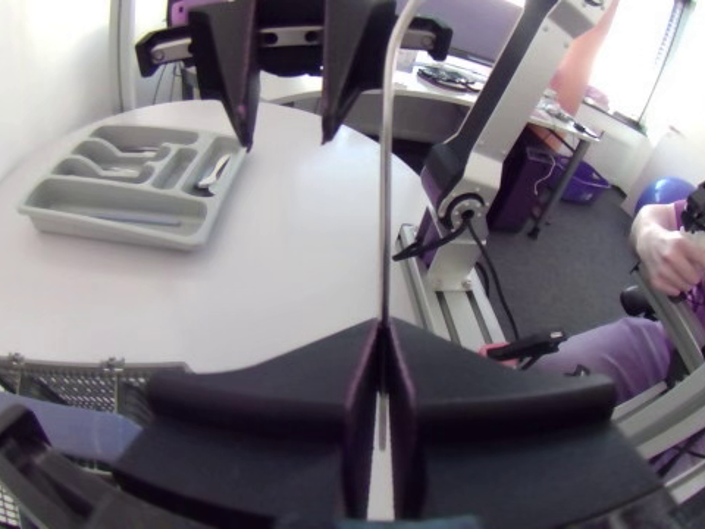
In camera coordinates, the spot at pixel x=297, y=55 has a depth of 14.5cm.
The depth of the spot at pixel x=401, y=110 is 205.4cm.
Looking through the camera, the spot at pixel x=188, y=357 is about 30.7cm away.
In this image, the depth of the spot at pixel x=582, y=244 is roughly 193.6cm.
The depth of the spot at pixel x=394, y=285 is 42.4cm.
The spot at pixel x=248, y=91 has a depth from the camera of 9.9cm.
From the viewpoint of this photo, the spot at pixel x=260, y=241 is 43.7cm away.
